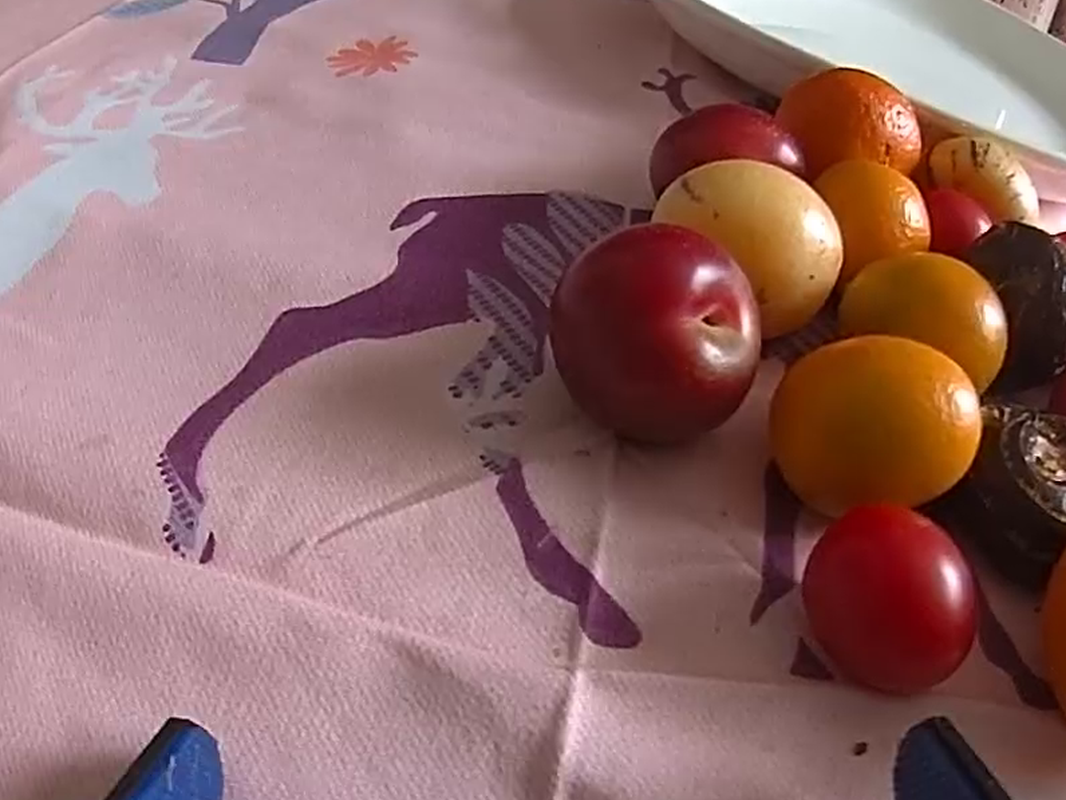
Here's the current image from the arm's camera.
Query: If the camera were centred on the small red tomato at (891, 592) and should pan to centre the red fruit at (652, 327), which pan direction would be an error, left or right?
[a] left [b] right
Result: b
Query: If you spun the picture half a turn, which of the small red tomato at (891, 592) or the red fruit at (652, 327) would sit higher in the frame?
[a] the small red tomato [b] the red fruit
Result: a
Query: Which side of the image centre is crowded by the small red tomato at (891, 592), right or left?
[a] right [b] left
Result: a
